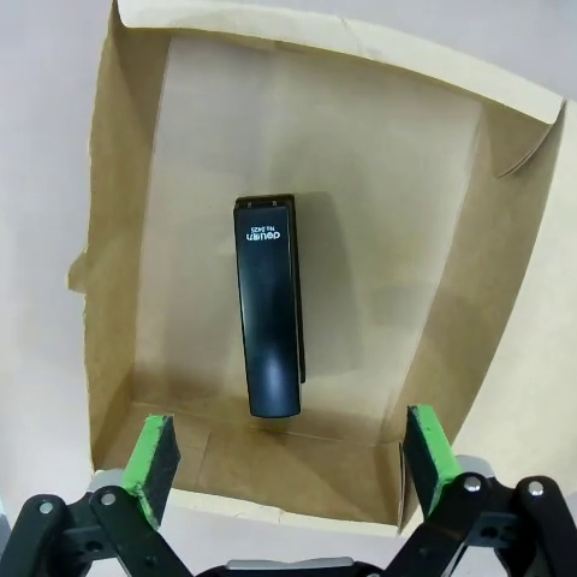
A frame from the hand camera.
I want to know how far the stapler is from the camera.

21.7 cm

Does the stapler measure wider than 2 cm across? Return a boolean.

true

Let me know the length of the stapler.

11.9 cm

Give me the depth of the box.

22.3 cm

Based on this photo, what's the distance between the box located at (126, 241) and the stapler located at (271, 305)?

8.5 cm

